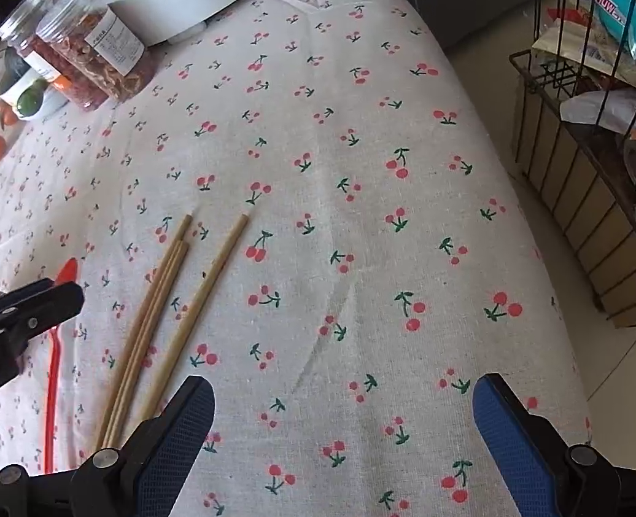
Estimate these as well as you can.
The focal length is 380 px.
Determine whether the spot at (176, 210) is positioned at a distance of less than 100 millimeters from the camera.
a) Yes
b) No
b)
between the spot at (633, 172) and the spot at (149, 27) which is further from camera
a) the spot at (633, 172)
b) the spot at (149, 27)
b)
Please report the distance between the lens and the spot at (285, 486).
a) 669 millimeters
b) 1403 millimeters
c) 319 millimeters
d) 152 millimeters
d)
